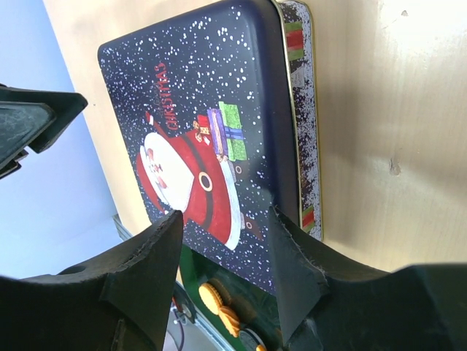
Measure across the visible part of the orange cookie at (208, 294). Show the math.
Physical span ≈ 4.1 cm
Edge pixels: (203, 284), (218, 311)
Span in the image = sqrt((218 - 203)^2 + (311 - 284)^2) = 31 px
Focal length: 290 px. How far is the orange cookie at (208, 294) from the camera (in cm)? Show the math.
Distance from the camera = focal length * physical span / span in the image = 290 * 4.1 / 31 = 38.4 cm
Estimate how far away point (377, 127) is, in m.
0.154
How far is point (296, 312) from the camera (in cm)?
7.9
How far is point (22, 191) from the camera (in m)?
0.638
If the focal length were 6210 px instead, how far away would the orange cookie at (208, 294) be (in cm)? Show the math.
Distance from the camera = focal length * physical span / span in the image = 6210 * 4.1 / 31 = 821.3 cm
